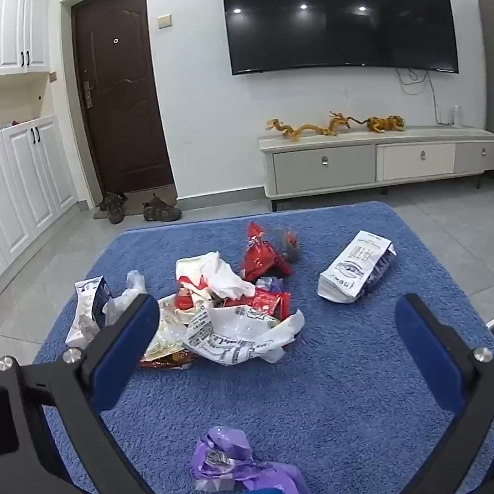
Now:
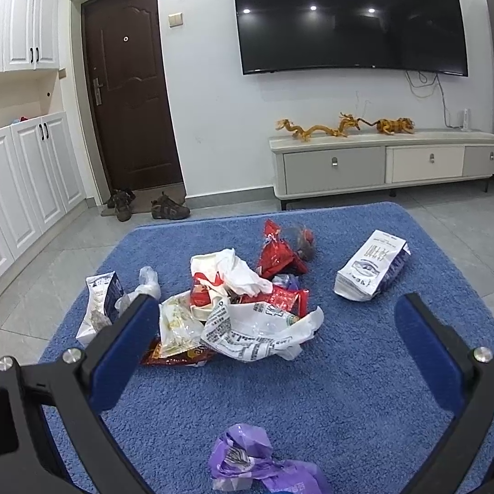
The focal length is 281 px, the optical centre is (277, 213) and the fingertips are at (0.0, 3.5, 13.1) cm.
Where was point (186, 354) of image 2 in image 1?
[171, 357]
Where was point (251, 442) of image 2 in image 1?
[230, 444]
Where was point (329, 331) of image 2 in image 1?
[312, 334]
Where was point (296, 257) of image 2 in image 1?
[279, 259]
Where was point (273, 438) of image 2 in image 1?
[255, 440]
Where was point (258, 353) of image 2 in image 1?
[239, 356]
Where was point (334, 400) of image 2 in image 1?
[316, 402]
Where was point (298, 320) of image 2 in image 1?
[279, 324]
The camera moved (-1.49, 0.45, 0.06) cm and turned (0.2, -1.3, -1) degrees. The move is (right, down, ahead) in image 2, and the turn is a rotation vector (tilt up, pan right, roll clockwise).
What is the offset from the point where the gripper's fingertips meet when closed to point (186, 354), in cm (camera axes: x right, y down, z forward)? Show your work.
Match in image 1: (171, 357)
Lens distortion: too large to triangulate
Depth by eye ≈ 26.0 cm
Right of the camera ≈ -9.7 cm
Down from the camera ≈ 15.1 cm
From the fingertips = (right, down, depth) − fingertips = (-9.7, 15.1, 26.0) − (0.0, 3.5, 13.1) = (-9.7, 11.6, 12.9) cm
Is that point where the fingertips would close? no
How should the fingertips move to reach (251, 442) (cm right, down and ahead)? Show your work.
Match in image 1: (230, 444)
Lens distortion: too large to triangulate
Depth by eye ≈ 14.5 cm
Right of the camera ≈ -1.8 cm
Down from the camera ≈ 15.8 cm
From the fingertips = (right, down, depth) − fingertips = (-1.8, 15.8, 14.5) − (0.0, 3.5, 13.1) = (-1.8, 12.3, 1.4) cm
Is that point where the fingertips would close? no
